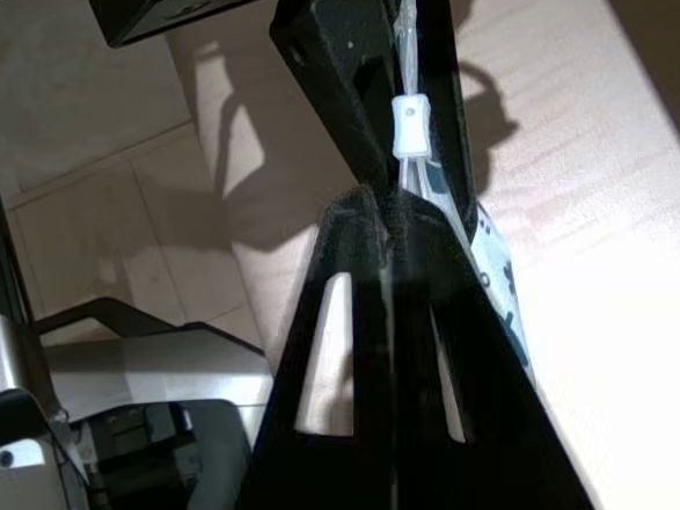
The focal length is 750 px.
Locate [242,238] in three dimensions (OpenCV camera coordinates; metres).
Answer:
(-0.046, -0.008, 0.353)

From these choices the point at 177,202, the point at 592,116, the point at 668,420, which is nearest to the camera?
the point at 668,420

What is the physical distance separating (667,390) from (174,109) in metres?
1.075

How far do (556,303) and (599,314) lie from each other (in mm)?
18

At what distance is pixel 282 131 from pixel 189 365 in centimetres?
55.9

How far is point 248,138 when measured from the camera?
361 millimetres

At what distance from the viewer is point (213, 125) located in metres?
0.370

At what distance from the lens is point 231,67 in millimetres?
372

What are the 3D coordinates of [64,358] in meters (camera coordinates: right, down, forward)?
(-0.330, 0.123, 0.888)

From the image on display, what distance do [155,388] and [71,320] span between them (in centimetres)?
15.3

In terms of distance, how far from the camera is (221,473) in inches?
33.00

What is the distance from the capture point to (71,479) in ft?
1.636

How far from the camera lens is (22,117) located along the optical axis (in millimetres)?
1285

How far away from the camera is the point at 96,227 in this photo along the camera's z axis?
1.206 metres

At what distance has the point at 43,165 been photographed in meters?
1.253

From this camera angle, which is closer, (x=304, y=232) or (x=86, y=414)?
(x=304, y=232)

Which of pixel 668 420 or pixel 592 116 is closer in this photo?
pixel 668 420
